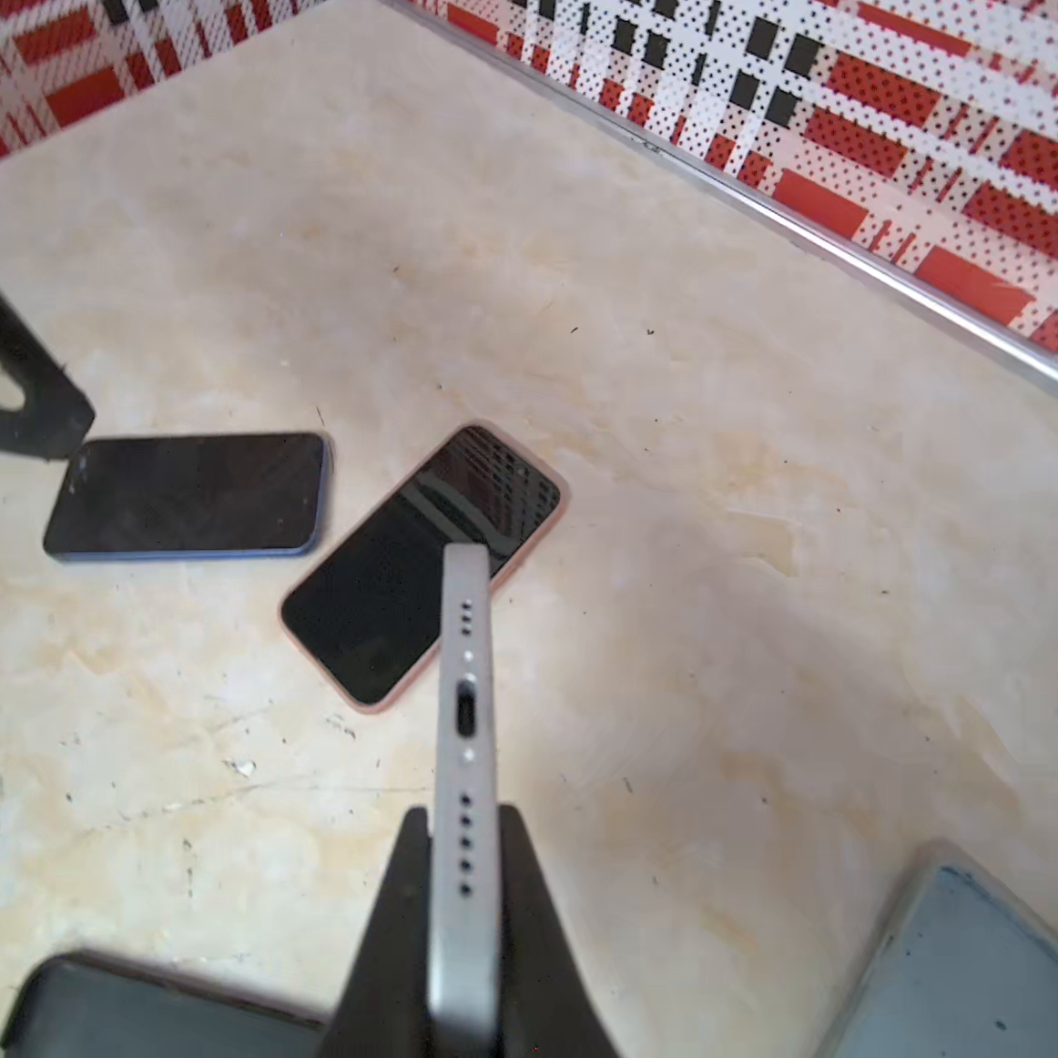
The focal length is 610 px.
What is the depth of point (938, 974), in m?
0.233
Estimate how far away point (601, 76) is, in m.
0.528
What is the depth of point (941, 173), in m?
0.398
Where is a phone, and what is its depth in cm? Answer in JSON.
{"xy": [360, 615], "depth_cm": 29.8}
